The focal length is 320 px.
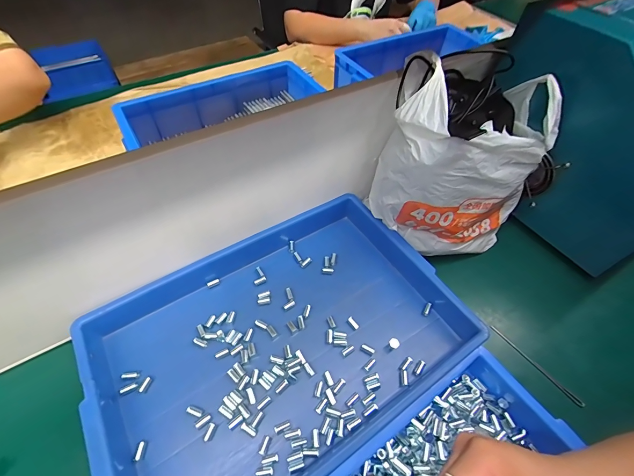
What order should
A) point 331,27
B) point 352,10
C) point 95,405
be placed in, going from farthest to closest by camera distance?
1. point 352,10
2. point 331,27
3. point 95,405

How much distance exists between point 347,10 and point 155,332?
110.3cm

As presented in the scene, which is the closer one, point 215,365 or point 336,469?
point 336,469

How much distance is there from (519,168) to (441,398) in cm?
28.9

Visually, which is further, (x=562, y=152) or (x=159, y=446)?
(x=562, y=152)

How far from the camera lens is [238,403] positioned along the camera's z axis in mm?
361

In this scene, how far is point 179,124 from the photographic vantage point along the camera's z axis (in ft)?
1.911

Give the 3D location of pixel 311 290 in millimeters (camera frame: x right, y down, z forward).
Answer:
(-8, 75, 447)

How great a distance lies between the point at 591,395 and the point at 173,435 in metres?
0.491

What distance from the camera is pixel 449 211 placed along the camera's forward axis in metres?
0.412

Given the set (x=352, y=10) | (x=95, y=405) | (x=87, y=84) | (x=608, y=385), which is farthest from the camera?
(x=87, y=84)

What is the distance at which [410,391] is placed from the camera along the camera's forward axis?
370 mm

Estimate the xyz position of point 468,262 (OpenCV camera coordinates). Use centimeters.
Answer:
(23.8, 3.9, 49.8)

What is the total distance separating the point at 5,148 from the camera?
2.001 feet

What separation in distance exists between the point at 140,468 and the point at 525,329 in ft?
1.633

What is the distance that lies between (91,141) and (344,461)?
70.0 centimetres

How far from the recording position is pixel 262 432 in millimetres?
348

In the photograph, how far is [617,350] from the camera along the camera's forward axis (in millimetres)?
414

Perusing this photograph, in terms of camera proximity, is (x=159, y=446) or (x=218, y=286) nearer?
(x=159, y=446)

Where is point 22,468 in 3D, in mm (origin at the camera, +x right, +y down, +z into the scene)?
(-311, 244, 334)

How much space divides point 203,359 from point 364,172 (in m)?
0.345

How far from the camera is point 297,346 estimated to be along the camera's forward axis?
1.310 feet

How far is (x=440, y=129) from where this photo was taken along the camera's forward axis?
1.131 ft
